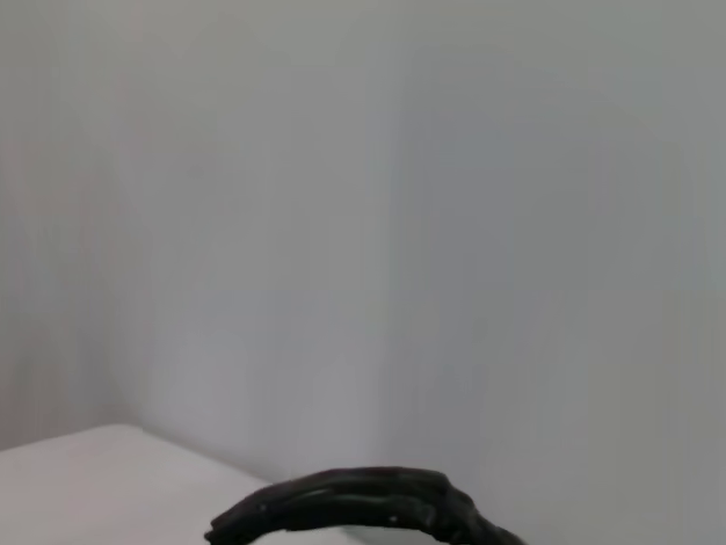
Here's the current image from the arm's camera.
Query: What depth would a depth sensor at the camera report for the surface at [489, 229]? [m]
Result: The estimated depth of the surface at [489, 229] from the camera is 0.53 metres.
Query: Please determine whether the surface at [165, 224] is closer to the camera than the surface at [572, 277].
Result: no
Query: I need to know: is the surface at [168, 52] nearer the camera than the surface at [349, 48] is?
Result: no
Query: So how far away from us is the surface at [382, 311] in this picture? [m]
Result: In camera coordinates, the surface at [382, 311] has a depth of 0.61 metres.
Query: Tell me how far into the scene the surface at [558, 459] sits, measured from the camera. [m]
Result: In camera coordinates, the surface at [558, 459] has a depth of 0.51 metres.
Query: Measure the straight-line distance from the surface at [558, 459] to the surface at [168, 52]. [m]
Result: The surface at [168, 52] lies at a distance from the surface at [558, 459] of about 0.60 metres.
